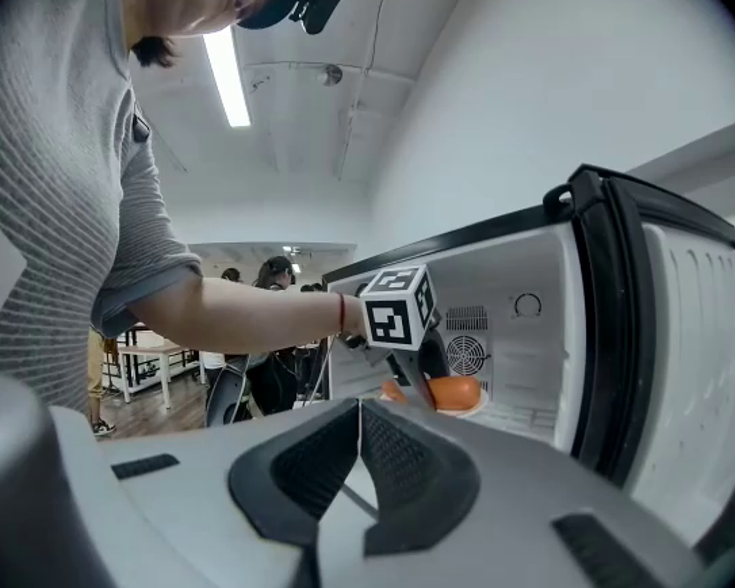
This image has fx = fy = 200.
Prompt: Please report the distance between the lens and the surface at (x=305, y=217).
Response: It's about 242.7 cm away.

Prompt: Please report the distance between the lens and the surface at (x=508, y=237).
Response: It's about 17.1 cm away.

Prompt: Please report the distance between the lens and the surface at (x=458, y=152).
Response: It's about 96.8 cm away.

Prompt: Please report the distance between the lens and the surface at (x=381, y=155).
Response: It's about 212.4 cm away.

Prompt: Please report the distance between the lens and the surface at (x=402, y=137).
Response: It's about 160.3 cm away.

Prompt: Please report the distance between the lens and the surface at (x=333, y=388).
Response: It's about 37.8 cm away.

